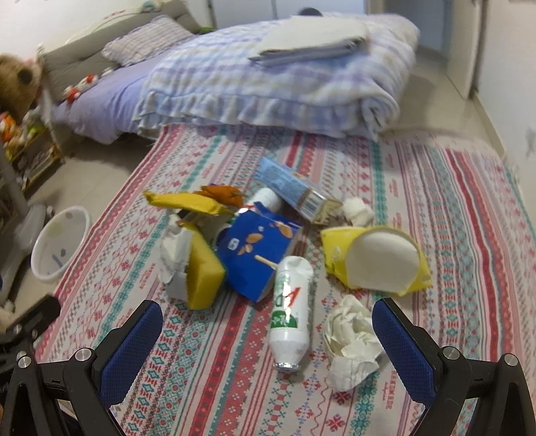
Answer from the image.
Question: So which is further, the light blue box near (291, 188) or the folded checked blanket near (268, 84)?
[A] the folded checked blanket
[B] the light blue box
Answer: [A] the folded checked blanket

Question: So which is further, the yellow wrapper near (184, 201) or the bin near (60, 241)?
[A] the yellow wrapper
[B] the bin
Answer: [B] the bin

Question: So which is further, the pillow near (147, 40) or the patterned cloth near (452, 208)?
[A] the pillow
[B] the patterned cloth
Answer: [A] the pillow

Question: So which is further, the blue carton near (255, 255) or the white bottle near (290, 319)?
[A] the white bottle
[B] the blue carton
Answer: [B] the blue carton

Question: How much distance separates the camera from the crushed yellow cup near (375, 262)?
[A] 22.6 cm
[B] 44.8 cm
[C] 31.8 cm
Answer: [A] 22.6 cm

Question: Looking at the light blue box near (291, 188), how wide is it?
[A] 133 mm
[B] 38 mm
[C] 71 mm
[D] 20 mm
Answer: [B] 38 mm

